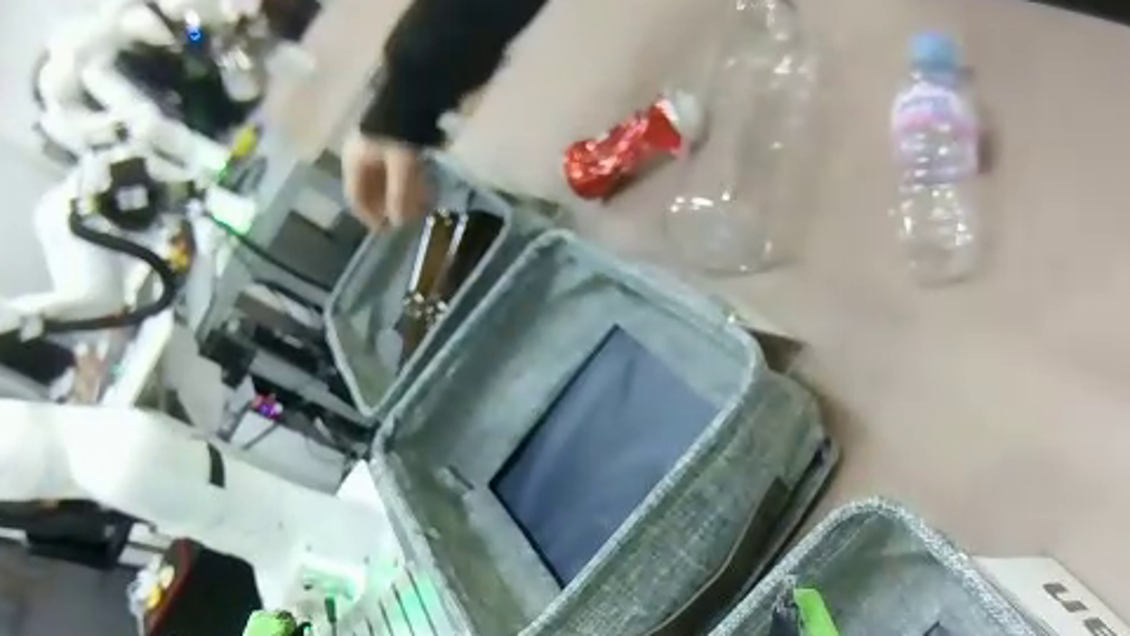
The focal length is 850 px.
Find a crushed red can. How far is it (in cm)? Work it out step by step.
Position in the image: (601, 163)
Edge pixels: (568, 182), (700, 114)
Span in the image = sqrt((700 - 568)^2 + (182 - 114)^2) = 148 px
Physical span: about 12.9 cm
Depth = focal length * physical span / span in the image = 850 * 12.9 / 148 = 74.1 cm
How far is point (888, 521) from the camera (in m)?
0.345
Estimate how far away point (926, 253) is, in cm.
45.3
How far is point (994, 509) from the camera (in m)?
0.372
